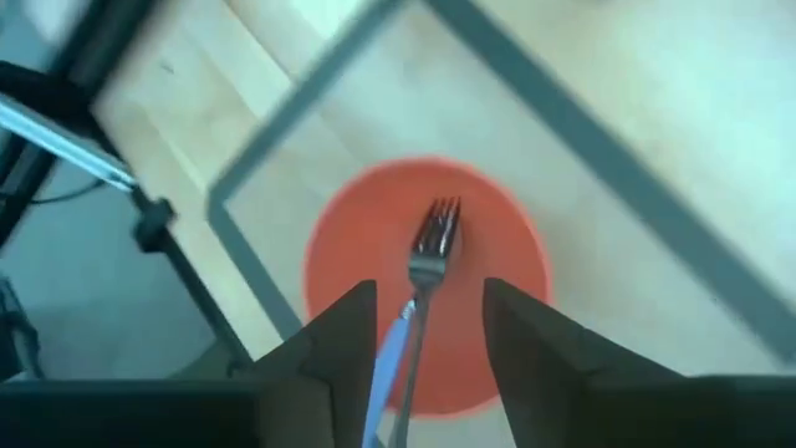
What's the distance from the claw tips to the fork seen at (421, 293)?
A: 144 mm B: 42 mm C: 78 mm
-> A
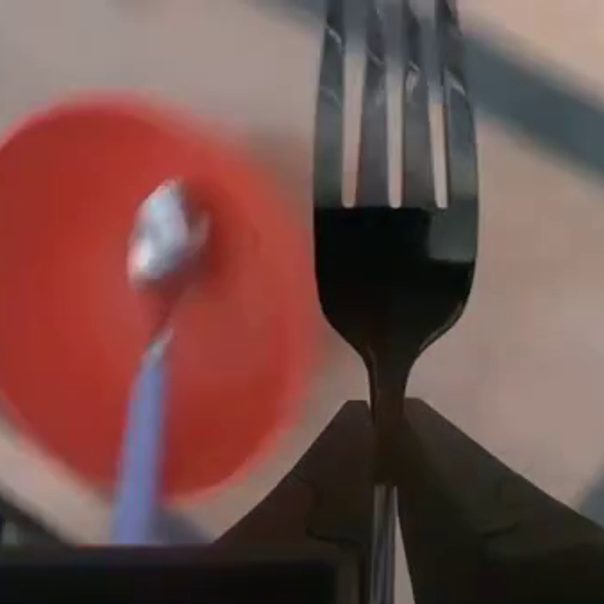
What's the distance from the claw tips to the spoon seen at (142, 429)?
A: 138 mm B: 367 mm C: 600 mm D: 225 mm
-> A
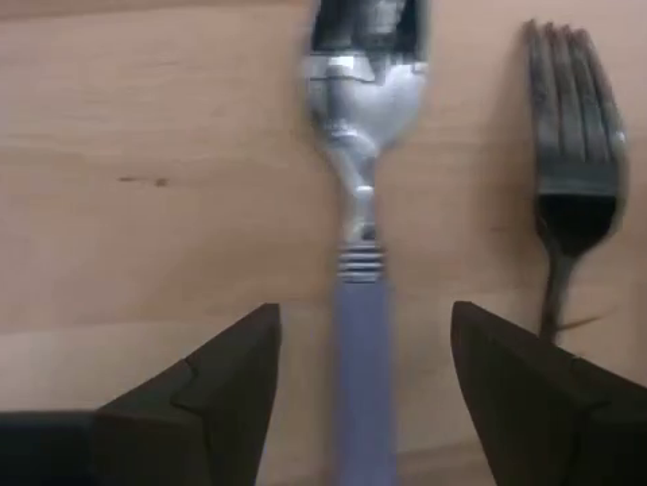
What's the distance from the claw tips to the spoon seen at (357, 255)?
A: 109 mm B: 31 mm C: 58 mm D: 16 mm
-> D
